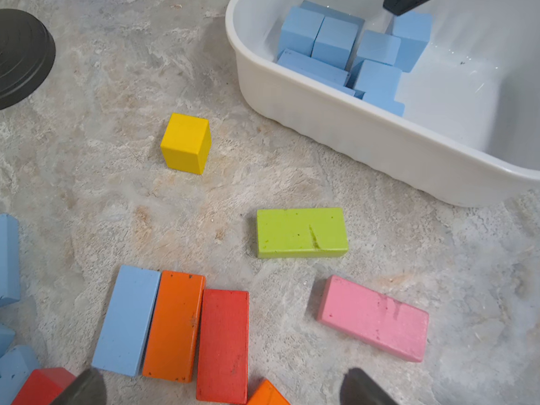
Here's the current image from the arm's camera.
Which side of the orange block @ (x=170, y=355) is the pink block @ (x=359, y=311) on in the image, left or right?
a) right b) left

a

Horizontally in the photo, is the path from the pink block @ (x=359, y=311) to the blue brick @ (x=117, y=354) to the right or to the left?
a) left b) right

a

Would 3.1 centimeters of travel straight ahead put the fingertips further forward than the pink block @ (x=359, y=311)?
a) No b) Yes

a

